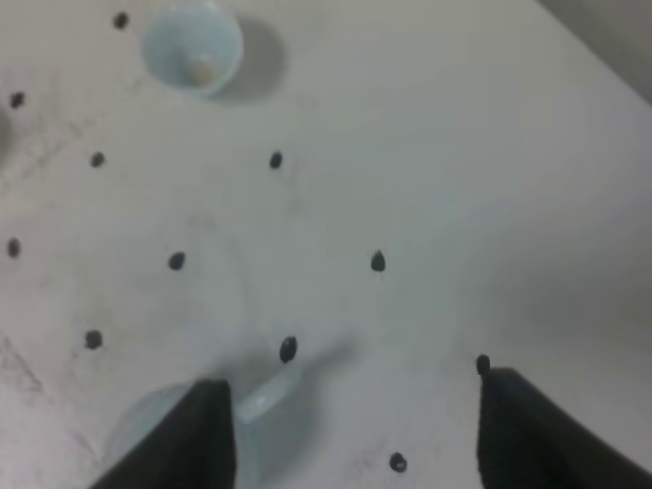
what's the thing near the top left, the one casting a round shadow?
a pale blue cup
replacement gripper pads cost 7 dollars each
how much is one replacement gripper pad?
One replacement pad costs 7 dollars.
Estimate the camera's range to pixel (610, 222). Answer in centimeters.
37.1 centimetres
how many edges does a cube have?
12 edges
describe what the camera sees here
A blurry view of a whitish surface with scattered black spots, a pale blue cup near the top, a pale rounded object with a stick-like part at the bottom, and dark gripper fingers at the lower edge.
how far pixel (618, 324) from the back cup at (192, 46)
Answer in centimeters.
29.0 centimetres
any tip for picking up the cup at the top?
grip gently and keep it upright
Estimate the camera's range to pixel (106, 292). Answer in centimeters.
34.8 centimetres
